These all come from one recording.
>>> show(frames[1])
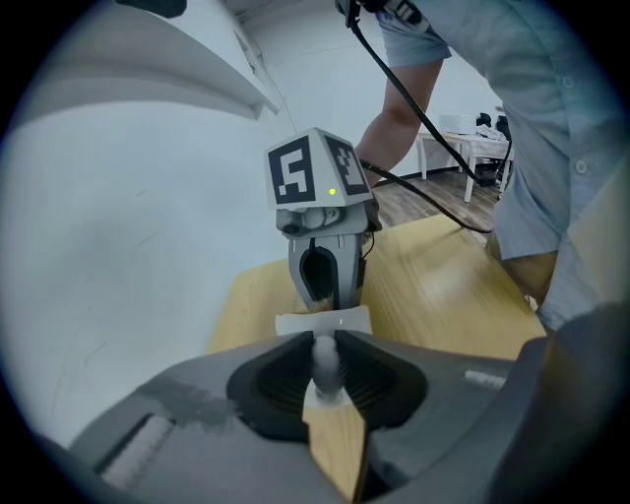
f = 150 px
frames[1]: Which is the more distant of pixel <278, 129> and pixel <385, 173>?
pixel <278, 129>
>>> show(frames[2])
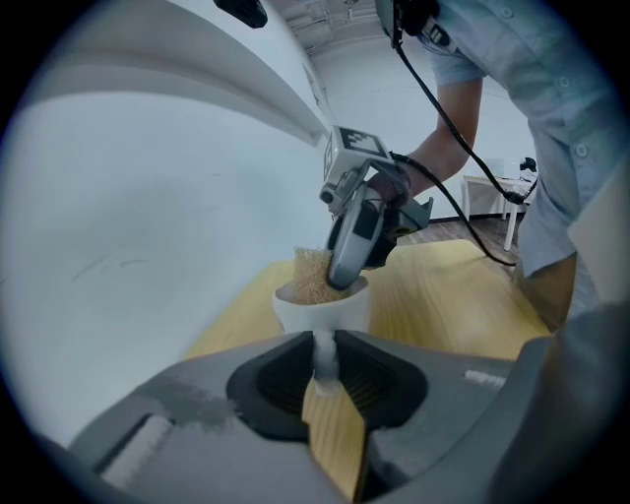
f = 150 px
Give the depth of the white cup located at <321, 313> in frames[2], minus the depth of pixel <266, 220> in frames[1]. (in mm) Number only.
-635
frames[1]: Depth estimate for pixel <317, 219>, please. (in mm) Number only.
138
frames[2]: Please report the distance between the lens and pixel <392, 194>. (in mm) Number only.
146
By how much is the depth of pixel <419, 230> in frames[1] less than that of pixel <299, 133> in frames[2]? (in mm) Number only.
629
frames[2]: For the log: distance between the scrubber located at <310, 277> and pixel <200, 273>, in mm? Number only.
308
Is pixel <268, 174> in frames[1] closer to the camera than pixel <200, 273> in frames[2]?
Yes.
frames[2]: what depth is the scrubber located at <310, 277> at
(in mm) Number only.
129
